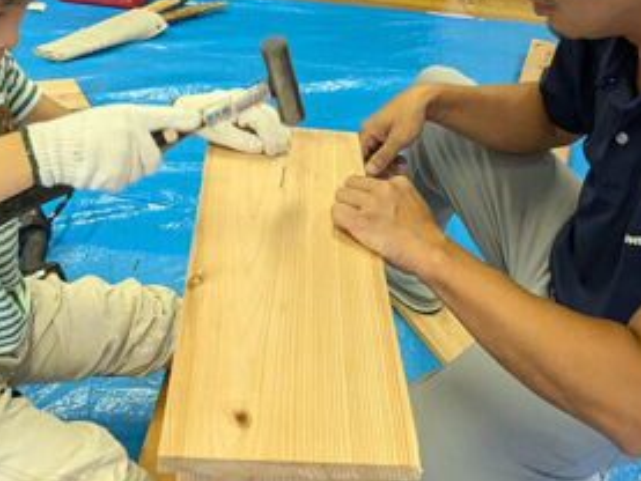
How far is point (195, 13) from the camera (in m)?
3.361
